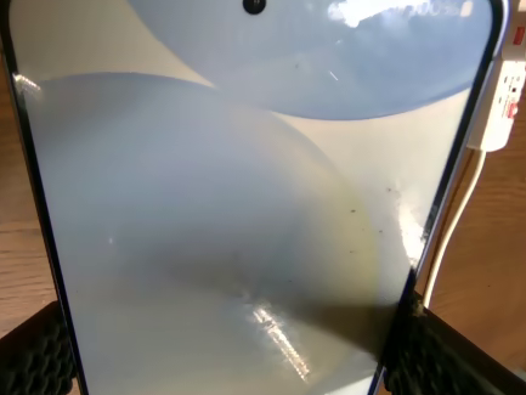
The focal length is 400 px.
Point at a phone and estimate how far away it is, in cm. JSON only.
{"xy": [244, 96], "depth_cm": 6.2}
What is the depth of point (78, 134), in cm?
6.4
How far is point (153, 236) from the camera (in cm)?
7.4
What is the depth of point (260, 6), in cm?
5.6
